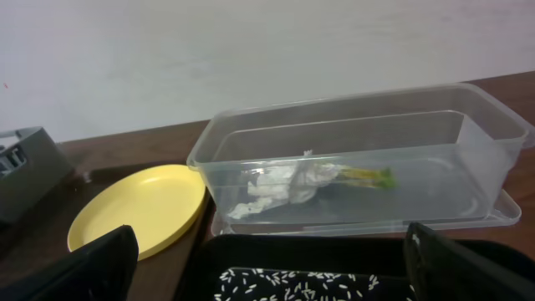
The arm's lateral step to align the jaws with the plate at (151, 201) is 17.1 centimeters left.
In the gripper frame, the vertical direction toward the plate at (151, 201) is down.
